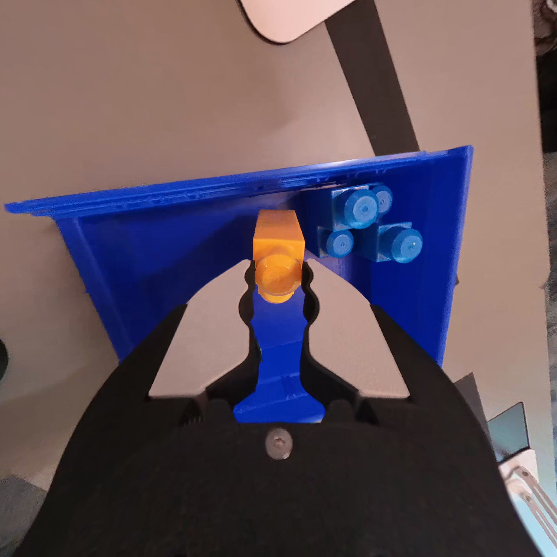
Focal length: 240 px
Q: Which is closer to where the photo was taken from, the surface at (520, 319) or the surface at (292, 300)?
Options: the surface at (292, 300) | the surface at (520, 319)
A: the surface at (292, 300)
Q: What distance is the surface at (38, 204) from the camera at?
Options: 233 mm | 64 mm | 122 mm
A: 122 mm
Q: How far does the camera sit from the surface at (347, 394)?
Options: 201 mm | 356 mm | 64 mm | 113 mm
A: 64 mm
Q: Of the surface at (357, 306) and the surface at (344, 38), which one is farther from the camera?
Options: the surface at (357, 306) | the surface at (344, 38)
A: the surface at (344, 38)
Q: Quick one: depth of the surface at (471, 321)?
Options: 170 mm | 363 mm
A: 363 mm
